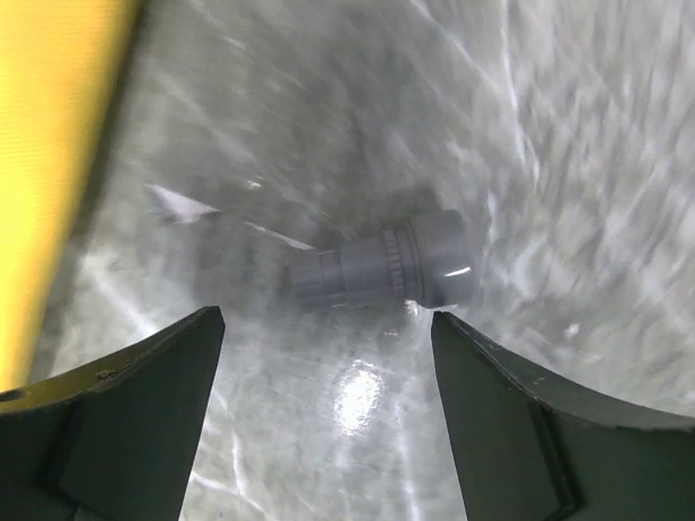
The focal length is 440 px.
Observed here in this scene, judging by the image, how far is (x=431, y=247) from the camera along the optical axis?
5.58 inches

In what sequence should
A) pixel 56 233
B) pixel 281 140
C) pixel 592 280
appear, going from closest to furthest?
1. pixel 56 233
2. pixel 281 140
3. pixel 592 280

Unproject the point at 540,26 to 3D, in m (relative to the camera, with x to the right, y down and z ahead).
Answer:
(0.067, -0.081, 0.154)

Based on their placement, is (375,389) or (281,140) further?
(375,389)

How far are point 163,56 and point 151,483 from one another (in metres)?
0.13

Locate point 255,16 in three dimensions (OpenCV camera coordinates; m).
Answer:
(-0.030, -0.080, 0.144)

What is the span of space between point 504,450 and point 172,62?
14.7cm

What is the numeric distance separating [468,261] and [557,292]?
59 millimetres

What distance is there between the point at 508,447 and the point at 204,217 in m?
0.12

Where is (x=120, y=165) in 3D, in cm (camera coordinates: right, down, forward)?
(-7.8, -3.3, 15.0)

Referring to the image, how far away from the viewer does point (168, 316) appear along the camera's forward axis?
16.5cm

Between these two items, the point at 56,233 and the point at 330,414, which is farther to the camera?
the point at 330,414

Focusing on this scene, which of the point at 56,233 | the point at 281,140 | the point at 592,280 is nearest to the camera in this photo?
the point at 56,233

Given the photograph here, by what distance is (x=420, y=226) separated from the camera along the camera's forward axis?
0.15 metres

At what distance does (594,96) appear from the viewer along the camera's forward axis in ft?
0.53

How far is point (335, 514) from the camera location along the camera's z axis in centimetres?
19.4

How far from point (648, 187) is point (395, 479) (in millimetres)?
159

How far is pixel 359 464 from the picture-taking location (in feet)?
0.62

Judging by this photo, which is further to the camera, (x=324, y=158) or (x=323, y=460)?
(x=323, y=460)

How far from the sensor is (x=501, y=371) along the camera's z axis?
9.1cm

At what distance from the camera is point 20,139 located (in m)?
0.12

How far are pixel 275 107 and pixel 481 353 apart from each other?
105 millimetres

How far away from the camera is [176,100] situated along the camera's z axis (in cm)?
14.7
